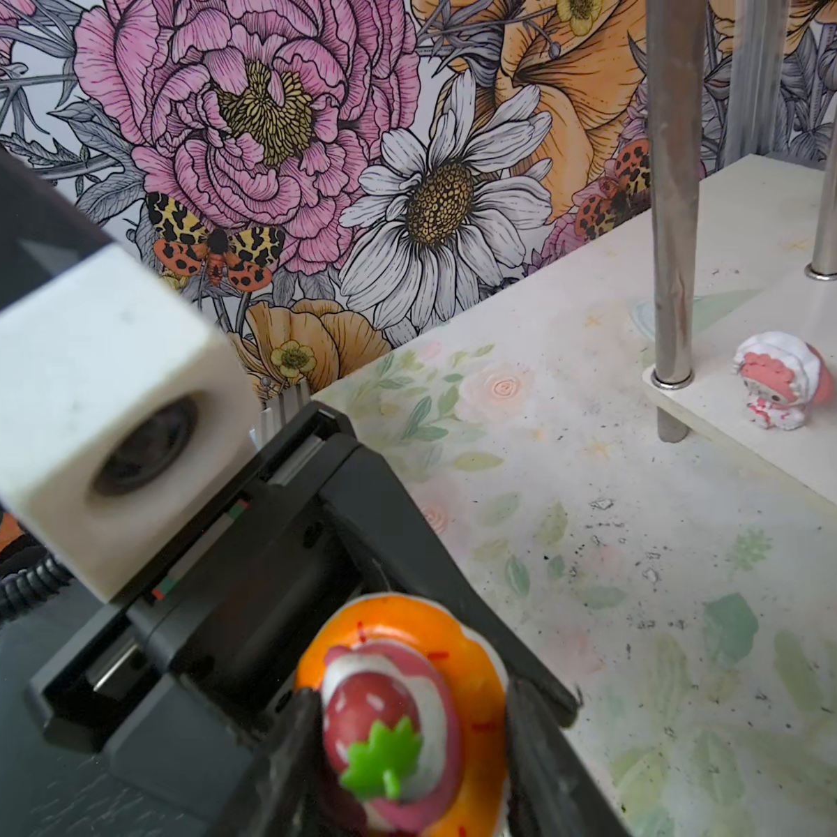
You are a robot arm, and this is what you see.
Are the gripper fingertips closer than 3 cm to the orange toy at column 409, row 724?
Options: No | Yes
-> Yes
